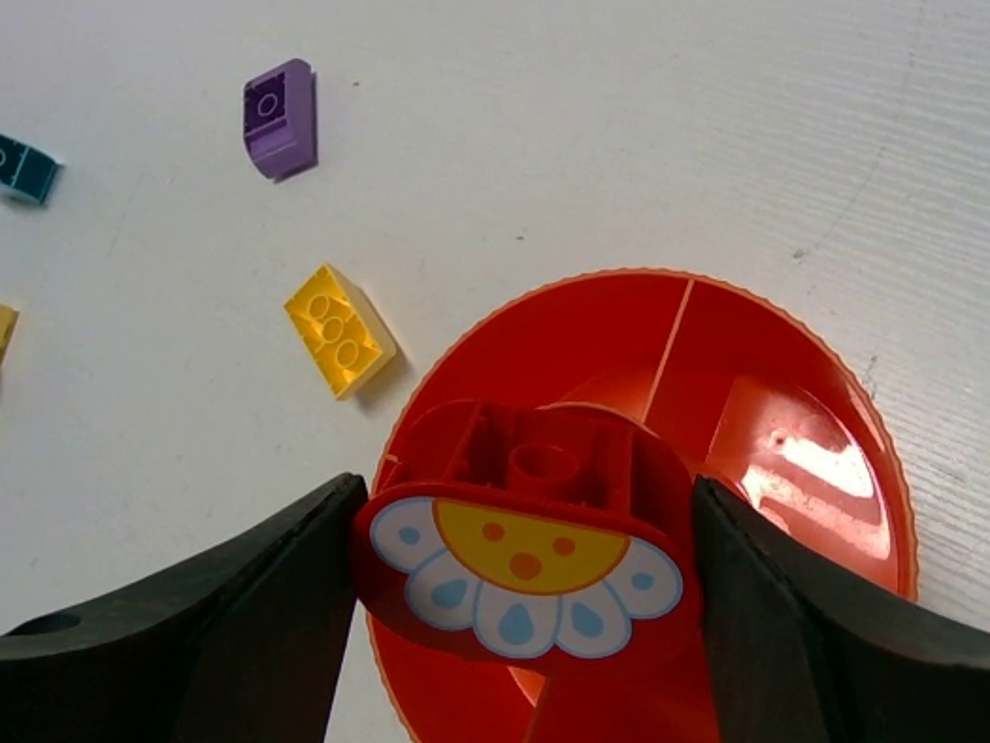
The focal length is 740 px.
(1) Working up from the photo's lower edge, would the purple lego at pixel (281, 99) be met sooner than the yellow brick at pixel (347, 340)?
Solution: no
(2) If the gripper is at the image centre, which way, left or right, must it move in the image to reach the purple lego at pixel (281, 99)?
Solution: left
